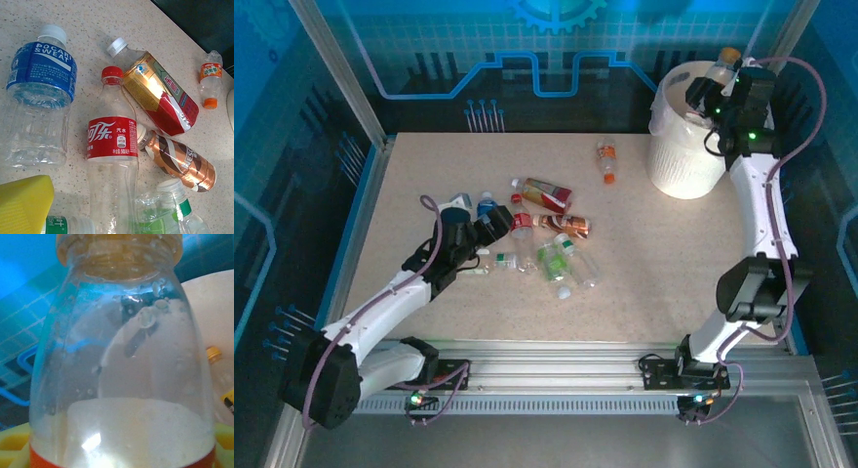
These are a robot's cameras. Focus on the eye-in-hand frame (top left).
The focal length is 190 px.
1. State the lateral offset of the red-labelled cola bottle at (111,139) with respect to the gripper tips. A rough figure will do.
Estimate: 4 cm left.
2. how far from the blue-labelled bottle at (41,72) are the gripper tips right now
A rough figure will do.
Something like 15 cm.
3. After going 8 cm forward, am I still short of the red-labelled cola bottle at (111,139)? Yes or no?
yes
